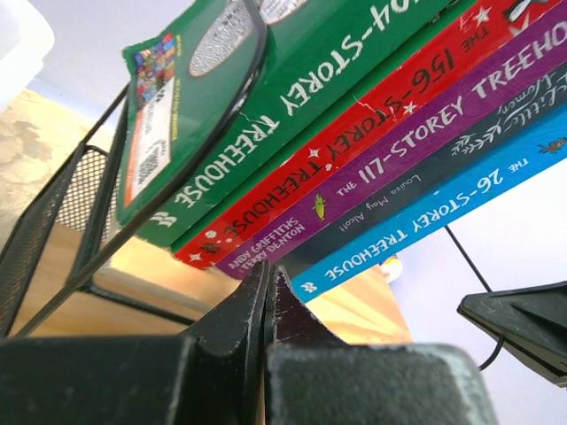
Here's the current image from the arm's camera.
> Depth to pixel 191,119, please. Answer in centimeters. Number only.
12.4
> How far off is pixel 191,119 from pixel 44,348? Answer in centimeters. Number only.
10.3
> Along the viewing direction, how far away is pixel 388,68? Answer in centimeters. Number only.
10.2
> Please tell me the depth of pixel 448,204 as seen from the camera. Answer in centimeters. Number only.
15.7
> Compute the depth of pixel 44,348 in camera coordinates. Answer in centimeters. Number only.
3.3
